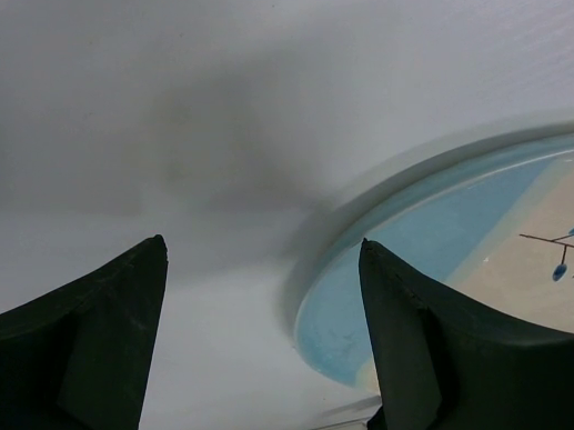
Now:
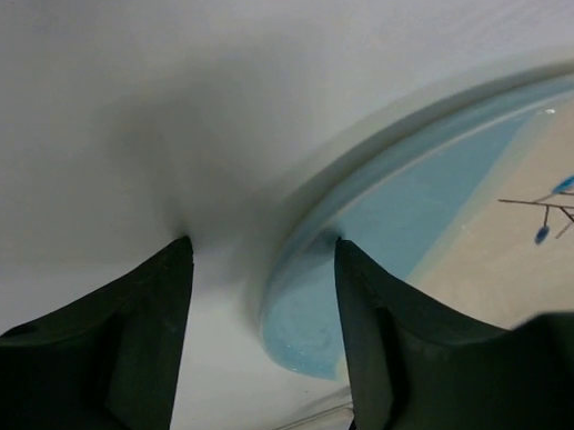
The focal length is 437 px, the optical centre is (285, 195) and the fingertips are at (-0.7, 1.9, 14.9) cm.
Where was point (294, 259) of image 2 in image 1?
[331, 269]
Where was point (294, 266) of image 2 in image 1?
[331, 275]
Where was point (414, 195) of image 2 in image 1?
[443, 220]
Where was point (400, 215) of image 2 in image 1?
[429, 237]
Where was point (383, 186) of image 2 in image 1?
[417, 209]
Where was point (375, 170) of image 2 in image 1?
[411, 195]
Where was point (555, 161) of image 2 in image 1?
out of view
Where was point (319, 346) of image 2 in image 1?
[343, 351]
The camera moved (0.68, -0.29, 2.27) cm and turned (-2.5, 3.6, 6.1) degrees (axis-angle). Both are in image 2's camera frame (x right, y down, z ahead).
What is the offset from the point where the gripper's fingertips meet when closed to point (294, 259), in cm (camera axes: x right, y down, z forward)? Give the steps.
Same point in image 1: (331, 269)
Lens distortion: small
Without the rotation = (331, 269) rotated by (2.5, -3.6, -6.1) degrees = (310, 245)
Disparity in x = 310 - 294 = 16 px
Pixels from centre = 310 - 285 = 25 px
Depth = (focal length · move right - pixels from centre · move ahead) / disparity = (437 · 0.68 - 25 · 2.27) / 16 = (297.16 - 56.75) / 16 = 240.41 / 16 = 15.0 cm
Right of the camera = (x - centre x) · depth / focal length = (294 - 285) · 15.0 / 437 = 0.3 cm
Down from the camera = (y - centre y) · depth / focal length = (259 - 195) · 15.0 / 437 = 2.2 cm
Offset = (right, down, depth) - fingertips = (0.3, 2.2, 15.0) - (-0.7, 1.9, 14.9) = (1.0, 0.3, 0.1) cm
Between the fingers? yes
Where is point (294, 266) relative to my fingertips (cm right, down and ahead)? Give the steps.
Same point in image 1: (331, 275)
Lens distortion: small
Without the rotation = (331, 275) rotated by (2.5, -3.6, -6.1) degrees = (310, 251)
Disparity in x = 310 - 294 = 16 px
Pixels from centre = 310 - 285 = 25 px
Depth = (focal length · move right - pixels from centre · move ahead) / disparity = (437 · 0.68 - 25 · 2.27) / 16 = (297.16 - 56.75) / 16 = 240.41 / 16 = 15.0 cm
Right of the camera = (x - centre x) · depth / focal length = (294 - 285) · 15.0 / 437 = 0.3 cm
Down from the camera = (y - centre y) · depth / focal length = (266 - 195) · 15.0 / 437 = 2.4 cm
Offset = (right, down, depth) - fingertips = (0.3, 2.4, 15.0) - (-0.7, 1.9, 14.9) = (1.0, 0.5, 0.1) cm
Between the fingers? yes
